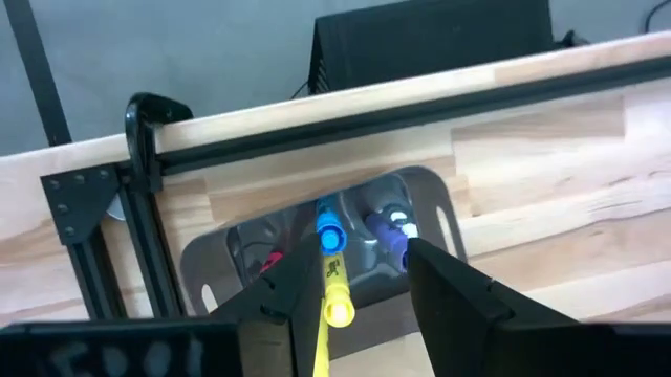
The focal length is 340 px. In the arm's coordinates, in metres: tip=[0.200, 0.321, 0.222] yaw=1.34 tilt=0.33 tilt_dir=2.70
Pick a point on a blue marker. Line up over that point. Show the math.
Blue marker: pixel (331, 234)
Going straight down, the gripper lands at: (334, 206)
Offset right in the image ≈ -0.009 m
Offset up in the image ≈ -0.007 m
Image right, in the arm's axes = (cos(yaw), sin(yaw)) = (cos(1.34), sin(1.34)) = (0.229, 0.973)
Image up, in the arm's axes = (-sin(yaw), cos(yaw)) = (-0.973, 0.229)
Move = offset right × image right + offset up × image up = -0.009 × (0.229, 0.973) + (-0.007) × (-0.973, 0.229) = (0.005, -0.010) m
New position = tip + move = (0.200, 0.321) + (0.005, -0.010) = (0.205, 0.311) m
Length of the move = √(0.005² + (-0.010)²) = 0.011 m
Lined up already (within 0.02 m)? 0.011 < 0.02, so yes
